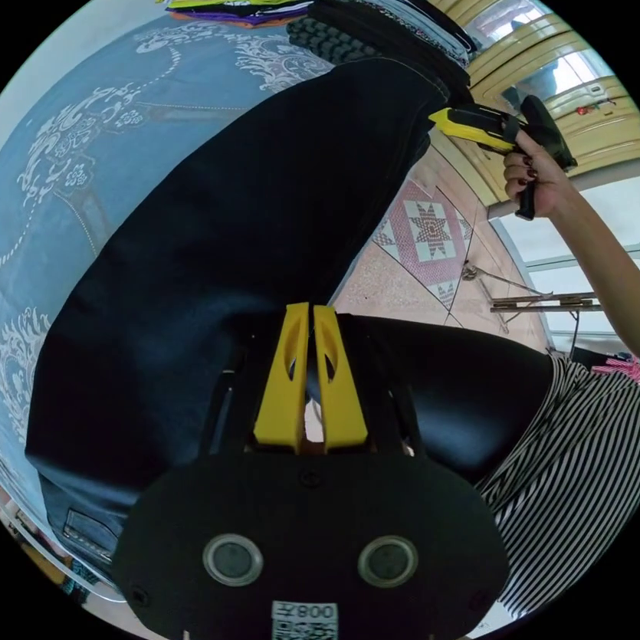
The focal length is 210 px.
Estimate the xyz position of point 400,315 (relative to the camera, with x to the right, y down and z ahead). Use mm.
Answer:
(489, -27, 1259)

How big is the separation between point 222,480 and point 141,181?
0.414m

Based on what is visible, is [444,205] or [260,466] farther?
[444,205]

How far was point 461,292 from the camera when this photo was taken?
4.897 feet

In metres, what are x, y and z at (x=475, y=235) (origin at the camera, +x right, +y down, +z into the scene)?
(1.449, -0.767, 1.605)

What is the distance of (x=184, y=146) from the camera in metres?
0.244

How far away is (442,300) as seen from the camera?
1.406 meters

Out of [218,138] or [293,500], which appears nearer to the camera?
[293,500]

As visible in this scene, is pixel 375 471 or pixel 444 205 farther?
pixel 444 205

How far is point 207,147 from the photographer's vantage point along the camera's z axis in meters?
0.236

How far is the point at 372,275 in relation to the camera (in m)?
1.184

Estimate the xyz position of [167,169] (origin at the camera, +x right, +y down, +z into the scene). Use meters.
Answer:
(-0.243, -0.241, 0.239)

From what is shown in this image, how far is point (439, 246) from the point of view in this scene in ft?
4.591

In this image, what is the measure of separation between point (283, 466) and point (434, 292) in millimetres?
1564

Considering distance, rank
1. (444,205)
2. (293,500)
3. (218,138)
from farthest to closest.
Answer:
1. (444,205)
2. (218,138)
3. (293,500)

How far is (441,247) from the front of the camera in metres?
1.408

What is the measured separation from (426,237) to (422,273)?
0.271 m

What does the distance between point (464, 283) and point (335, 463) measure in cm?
188.9

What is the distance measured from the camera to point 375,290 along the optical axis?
46.91 inches

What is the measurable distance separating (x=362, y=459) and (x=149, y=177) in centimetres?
42.9

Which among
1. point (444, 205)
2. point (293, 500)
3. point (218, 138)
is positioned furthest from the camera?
point (444, 205)

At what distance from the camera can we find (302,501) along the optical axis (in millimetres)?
43
